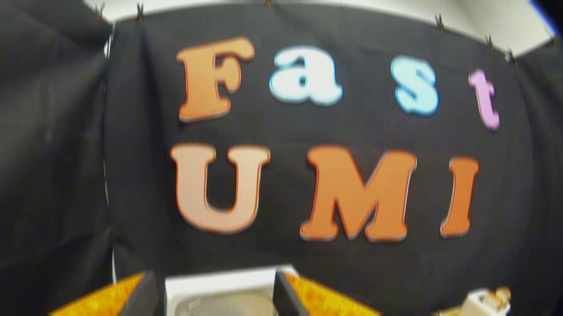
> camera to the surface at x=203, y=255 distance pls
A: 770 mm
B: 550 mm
A
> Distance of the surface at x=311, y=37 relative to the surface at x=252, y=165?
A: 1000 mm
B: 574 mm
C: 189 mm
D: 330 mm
B
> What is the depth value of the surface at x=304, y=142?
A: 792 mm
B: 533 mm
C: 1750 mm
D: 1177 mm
A
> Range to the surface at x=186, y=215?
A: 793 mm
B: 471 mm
A
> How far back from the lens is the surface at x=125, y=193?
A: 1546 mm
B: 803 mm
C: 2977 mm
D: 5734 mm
B
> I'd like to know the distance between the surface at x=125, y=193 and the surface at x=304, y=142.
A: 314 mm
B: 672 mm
B
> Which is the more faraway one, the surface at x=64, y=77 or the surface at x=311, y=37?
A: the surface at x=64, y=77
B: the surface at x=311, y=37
B
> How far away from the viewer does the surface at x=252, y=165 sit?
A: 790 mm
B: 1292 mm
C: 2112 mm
A
